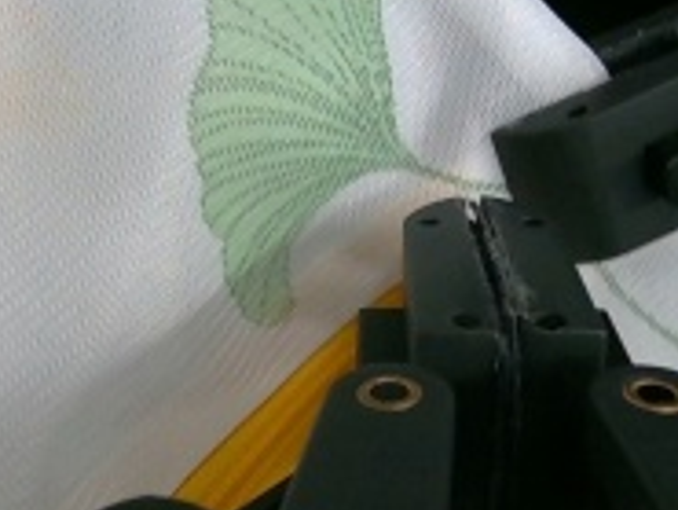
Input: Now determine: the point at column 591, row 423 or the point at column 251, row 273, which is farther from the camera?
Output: point at column 251, row 273
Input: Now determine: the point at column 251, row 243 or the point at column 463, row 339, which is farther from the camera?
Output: point at column 251, row 243
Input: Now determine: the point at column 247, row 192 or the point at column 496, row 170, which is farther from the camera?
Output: point at column 496, row 170
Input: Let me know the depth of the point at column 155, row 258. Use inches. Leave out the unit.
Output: 4.4
